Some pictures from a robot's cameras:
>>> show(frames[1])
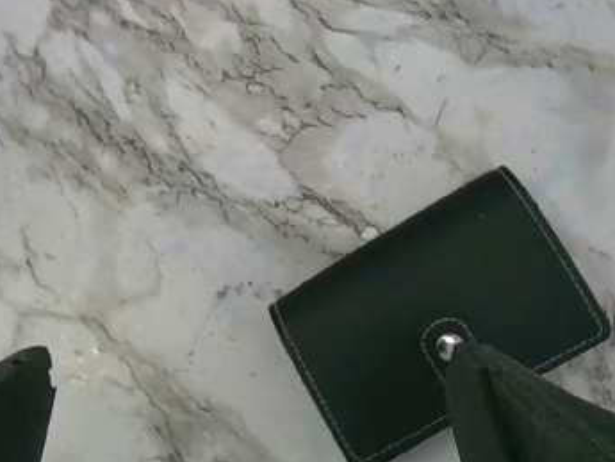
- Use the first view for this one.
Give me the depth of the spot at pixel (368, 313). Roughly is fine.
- 26 centimeters
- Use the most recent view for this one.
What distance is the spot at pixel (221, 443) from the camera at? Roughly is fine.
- 28 centimeters
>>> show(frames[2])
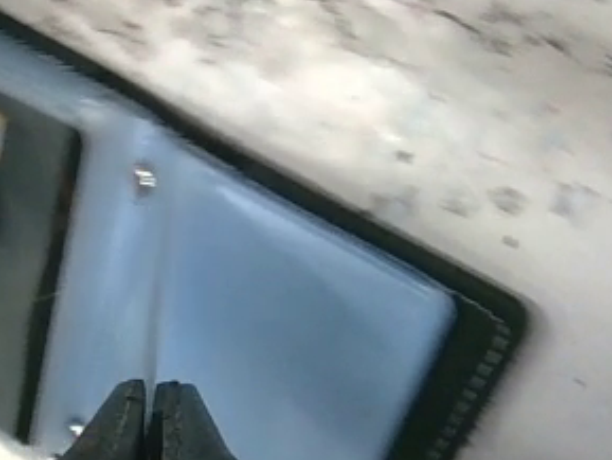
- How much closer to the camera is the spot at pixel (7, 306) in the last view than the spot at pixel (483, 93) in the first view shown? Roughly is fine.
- 10 centimeters
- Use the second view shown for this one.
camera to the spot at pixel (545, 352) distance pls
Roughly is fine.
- 15 centimeters
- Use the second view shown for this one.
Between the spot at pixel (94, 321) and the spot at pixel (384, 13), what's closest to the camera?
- the spot at pixel (384, 13)
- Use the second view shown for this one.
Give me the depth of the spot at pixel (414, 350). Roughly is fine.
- 15 centimeters
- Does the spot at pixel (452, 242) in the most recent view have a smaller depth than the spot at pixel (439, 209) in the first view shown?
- yes
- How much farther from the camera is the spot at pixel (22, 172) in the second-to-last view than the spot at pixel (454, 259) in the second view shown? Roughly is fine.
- 16 centimeters
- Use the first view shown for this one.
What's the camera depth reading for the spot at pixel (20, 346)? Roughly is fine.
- 30 centimeters
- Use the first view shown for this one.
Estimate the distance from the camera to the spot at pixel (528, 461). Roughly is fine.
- 11 centimeters
